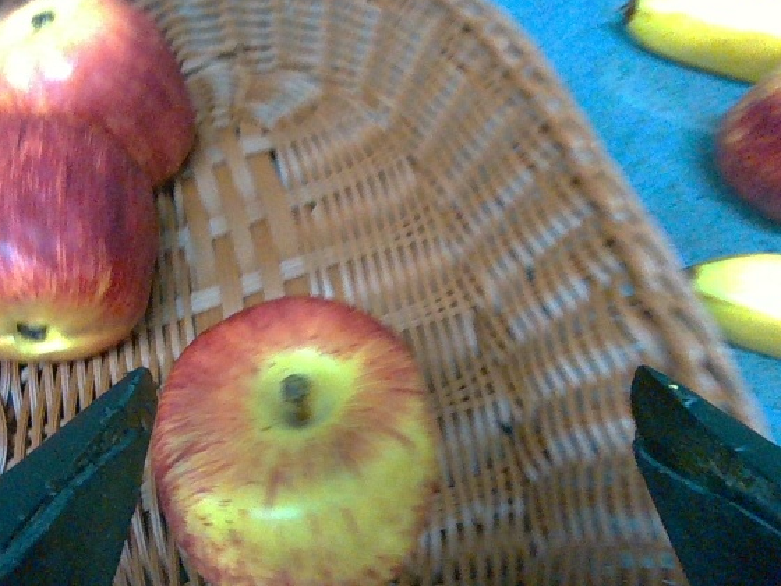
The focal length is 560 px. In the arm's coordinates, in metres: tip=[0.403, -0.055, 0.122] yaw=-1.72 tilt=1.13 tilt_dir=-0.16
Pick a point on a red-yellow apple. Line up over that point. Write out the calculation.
Red-yellow apple: at (294, 447)
Going straight down, the gripper lands at: (369, 424)
Gap right in the image ≈ -0.016 m
Gap up in the image ≈ -0.005 m
Image right, in the arm's axes = (cos(yaw), sin(yaw)) = (cos(-1.72), sin(-1.72)) = (-0.149, -0.989)
Image up, in the arm's axes = (-sin(yaw), cos(yaw)) = (0.989, -0.149)
Move = gap right × image right + gap up × image up = -0.016 × (-0.149, -0.989) + (-0.005) × (0.989, -0.149) = (-0.003, 0.017) m
Goal = tip + move = (0.403, -0.055) + (-0.003, 0.017) = (0.400, -0.038) m
Length of the move = √((-0.003)² + 0.017²) = 0.017 m
Lined up before the move (within 0.02 m)? 0.017 < 0.02, so yes
